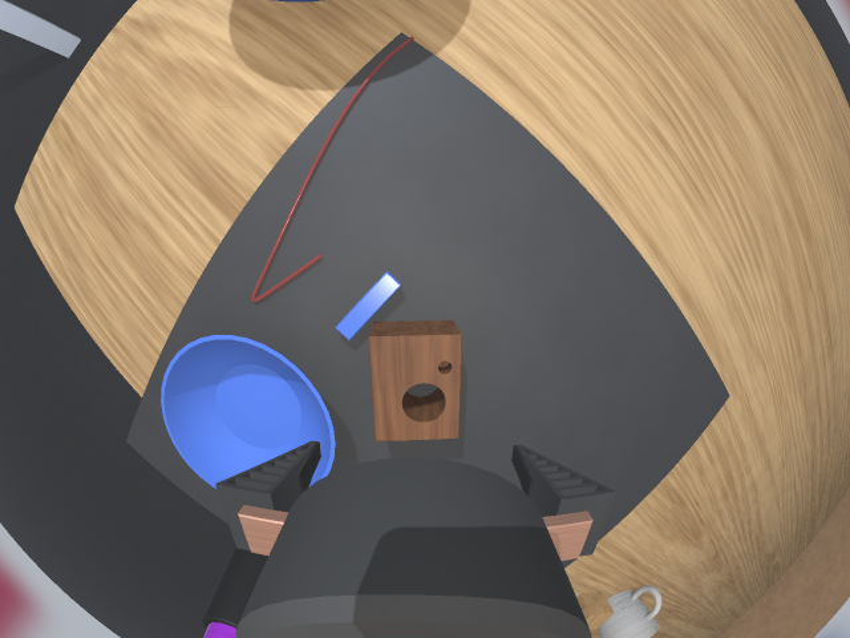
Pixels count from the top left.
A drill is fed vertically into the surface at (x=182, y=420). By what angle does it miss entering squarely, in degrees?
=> approximately 58 deg
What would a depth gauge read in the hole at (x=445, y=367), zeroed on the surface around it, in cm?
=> approximately 1.1cm
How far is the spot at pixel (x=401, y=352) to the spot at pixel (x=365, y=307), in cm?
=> approximately 4.2cm
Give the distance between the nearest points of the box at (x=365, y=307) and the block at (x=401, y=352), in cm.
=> approximately 0.4cm
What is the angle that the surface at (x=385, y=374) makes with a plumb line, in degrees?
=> approximately 90 deg
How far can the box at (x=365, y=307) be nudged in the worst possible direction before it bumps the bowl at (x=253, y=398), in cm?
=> approximately 3.6cm
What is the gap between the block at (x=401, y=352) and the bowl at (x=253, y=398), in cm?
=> approximately 2.6cm
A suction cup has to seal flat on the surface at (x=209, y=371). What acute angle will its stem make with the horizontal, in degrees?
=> approximately 49 deg
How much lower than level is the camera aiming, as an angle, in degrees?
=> approximately 77 deg
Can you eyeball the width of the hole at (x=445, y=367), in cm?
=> approximately 0.8cm
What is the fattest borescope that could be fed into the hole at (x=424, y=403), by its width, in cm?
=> approximately 2.7cm
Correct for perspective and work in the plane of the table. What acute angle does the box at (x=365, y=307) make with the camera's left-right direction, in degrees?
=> approximately 46 deg
